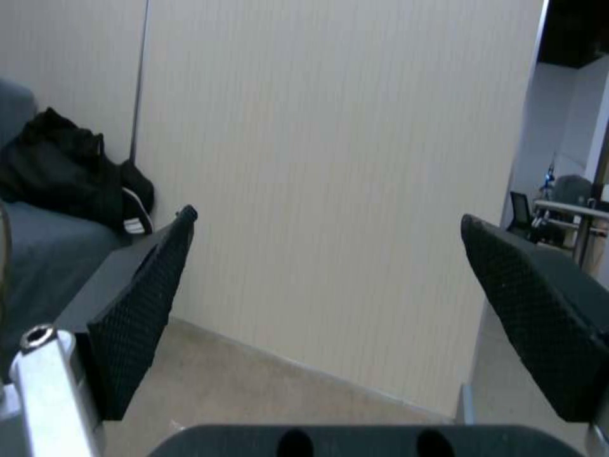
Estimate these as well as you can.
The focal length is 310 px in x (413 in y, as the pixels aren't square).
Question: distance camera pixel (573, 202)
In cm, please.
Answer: roughly 251.0 cm

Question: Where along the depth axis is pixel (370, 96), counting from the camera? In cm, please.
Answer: roughly 102.2 cm

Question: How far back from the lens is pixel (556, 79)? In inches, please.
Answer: roughly 208.7 in

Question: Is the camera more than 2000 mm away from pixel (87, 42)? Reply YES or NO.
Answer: NO

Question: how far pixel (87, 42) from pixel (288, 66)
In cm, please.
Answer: roughly 77.0 cm

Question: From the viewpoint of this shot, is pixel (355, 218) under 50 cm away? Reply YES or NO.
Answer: NO

